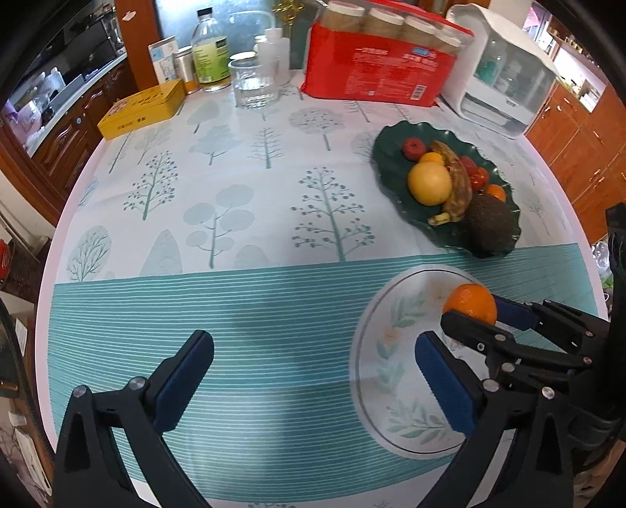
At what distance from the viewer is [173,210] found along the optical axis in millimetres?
246

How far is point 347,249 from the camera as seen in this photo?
23.9cm

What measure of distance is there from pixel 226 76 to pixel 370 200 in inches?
15.90

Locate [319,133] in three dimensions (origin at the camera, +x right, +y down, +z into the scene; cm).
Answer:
(1.2, -19.1, 31.3)

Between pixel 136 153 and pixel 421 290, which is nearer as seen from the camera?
pixel 421 290

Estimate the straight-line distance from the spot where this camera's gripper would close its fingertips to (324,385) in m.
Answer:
0.088

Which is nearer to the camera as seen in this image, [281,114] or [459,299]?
[459,299]

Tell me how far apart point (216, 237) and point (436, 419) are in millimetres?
289

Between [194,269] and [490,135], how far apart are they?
0.643 metres

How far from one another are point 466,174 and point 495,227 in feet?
0.303

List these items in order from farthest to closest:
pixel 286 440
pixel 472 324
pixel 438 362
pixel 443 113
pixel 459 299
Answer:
1. pixel 443 113
2. pixel 286 440
3. pixel 459 299
4. pixel 472 324
5. pixel 438 362

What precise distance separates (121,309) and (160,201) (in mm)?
140

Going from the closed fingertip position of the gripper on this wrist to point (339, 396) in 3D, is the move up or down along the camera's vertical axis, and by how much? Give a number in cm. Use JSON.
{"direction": "down", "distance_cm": 7.8}

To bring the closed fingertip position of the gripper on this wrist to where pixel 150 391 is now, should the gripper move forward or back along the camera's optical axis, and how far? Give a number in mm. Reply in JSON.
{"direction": "back", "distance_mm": 69}

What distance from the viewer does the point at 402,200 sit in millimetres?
241

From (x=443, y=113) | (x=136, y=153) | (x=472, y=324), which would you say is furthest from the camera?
(x=443, y=113)

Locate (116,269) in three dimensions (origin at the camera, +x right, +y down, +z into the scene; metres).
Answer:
(-0.227, 0.005, 0.213)

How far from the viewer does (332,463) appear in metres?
0.155

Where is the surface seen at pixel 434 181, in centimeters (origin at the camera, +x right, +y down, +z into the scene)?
(13.4, -9.2, 22.7)

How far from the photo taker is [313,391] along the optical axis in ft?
0.600

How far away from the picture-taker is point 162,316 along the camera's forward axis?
19.9cm

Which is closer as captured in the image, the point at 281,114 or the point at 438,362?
the point at 438,362

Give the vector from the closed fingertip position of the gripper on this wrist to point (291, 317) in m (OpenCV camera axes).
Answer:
(-0.017, 0.012, 0.078)

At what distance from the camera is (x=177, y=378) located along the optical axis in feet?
0.240

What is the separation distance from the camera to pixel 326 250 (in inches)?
9.32

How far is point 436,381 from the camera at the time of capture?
0.271 feet

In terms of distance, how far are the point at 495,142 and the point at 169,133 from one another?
2.190 feet
